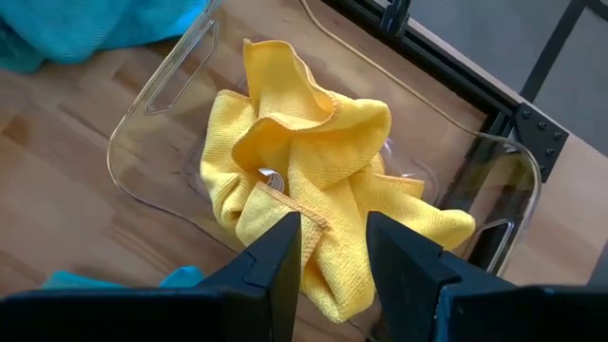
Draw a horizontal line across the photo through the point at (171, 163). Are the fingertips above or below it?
Below
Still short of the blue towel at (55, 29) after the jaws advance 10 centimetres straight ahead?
Yes
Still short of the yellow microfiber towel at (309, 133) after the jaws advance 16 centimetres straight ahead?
No
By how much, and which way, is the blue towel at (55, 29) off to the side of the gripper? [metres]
left: 0.214
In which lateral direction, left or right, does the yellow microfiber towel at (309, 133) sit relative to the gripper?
left
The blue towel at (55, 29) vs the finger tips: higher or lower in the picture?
Higher
